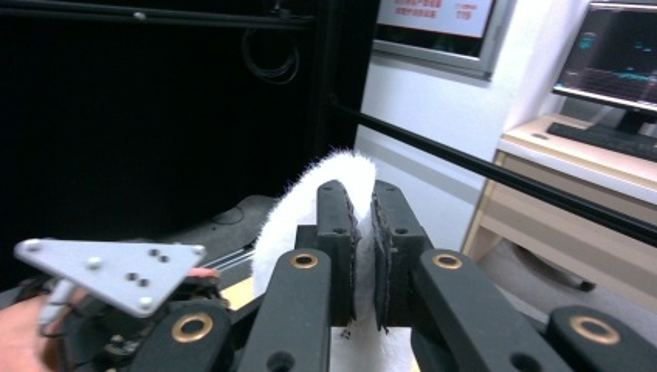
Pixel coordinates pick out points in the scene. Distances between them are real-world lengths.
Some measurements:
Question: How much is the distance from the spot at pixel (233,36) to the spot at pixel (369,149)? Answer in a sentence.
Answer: It's about 0.83 m.

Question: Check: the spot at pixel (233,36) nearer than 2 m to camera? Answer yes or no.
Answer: yes

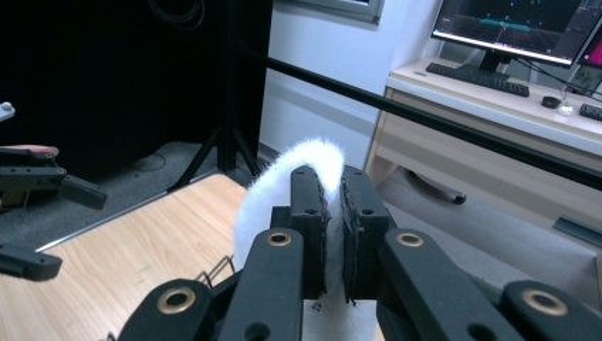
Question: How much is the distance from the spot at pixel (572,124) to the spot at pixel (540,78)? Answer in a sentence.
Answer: It's about 0.66 m.

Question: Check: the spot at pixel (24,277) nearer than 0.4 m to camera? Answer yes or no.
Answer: yes

